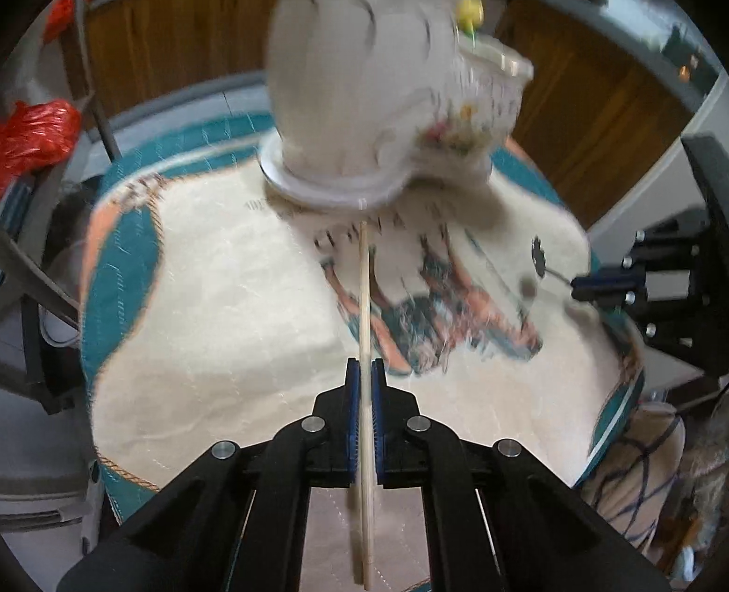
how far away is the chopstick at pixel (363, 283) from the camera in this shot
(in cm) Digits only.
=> 15.5
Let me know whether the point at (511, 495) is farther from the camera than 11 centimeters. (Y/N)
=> N
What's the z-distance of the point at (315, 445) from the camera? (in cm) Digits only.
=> 7.3
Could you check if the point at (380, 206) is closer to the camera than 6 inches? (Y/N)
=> N
